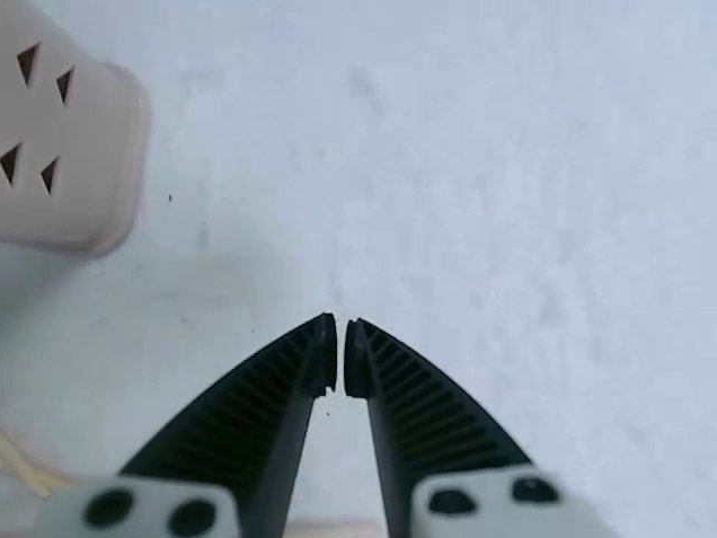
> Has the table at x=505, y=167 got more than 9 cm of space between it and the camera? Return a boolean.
True
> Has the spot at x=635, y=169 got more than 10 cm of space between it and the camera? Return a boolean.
True
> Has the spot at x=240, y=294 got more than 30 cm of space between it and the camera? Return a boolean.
False
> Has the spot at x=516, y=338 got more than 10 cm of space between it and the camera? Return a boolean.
True
